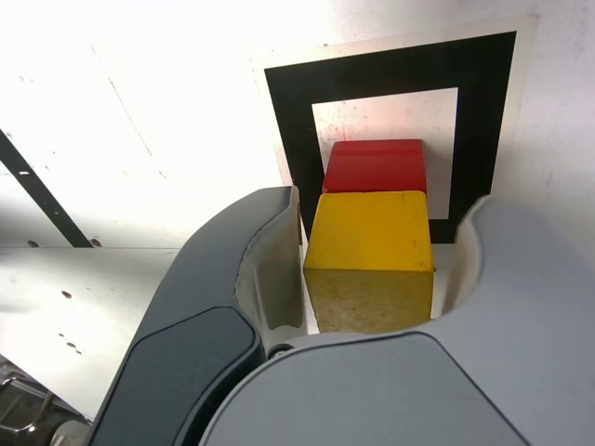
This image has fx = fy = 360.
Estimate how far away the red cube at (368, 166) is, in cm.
14.8
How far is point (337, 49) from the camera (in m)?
0.15
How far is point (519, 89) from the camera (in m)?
0.14
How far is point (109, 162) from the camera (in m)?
0.21
